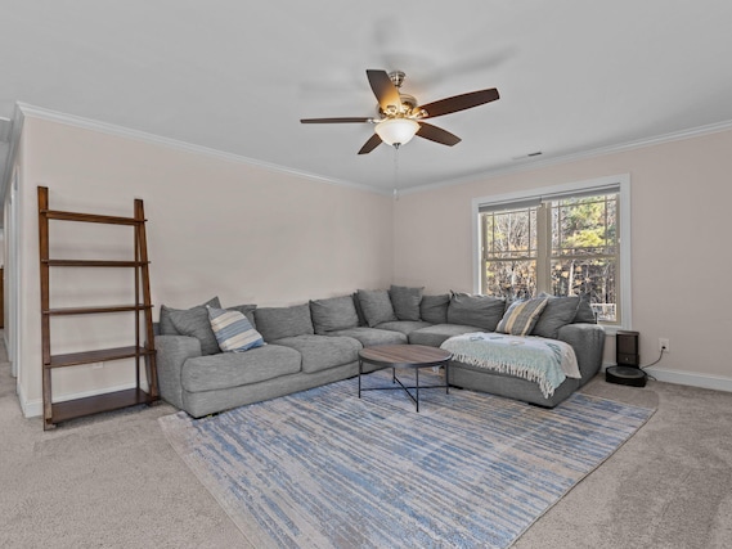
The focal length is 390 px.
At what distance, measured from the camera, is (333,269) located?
5543 millimetres

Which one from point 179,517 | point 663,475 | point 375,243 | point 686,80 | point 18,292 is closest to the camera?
point 179,517

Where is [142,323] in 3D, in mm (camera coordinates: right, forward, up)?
(-2120, 3576, -461)

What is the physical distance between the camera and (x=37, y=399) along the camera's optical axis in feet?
9.97

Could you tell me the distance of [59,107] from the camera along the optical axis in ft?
9.70

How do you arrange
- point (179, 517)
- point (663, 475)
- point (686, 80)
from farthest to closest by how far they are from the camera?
point (686, 80) → point (663, 475) → point (179, 517)

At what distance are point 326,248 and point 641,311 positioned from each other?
3748 millimetres

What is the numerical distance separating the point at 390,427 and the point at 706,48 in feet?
10.3

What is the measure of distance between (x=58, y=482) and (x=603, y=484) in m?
2.98

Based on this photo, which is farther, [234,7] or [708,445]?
[708,445]

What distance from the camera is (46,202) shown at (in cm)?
293

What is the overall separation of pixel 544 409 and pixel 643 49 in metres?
2.61

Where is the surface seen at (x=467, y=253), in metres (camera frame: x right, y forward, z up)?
(1.43, 5.55, 0.29)

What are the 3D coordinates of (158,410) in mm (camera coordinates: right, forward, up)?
(-1737, 3173, -1141)

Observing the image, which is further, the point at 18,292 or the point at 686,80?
the point at 18,292

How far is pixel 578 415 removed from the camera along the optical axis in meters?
3.12

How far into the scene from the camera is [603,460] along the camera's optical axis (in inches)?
94.6

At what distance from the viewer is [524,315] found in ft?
13.7

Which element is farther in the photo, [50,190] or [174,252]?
[174,252]

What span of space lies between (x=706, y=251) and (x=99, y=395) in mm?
5754

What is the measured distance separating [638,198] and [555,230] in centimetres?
92

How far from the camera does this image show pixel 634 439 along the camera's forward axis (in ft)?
8.89

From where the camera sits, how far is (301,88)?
277 cm
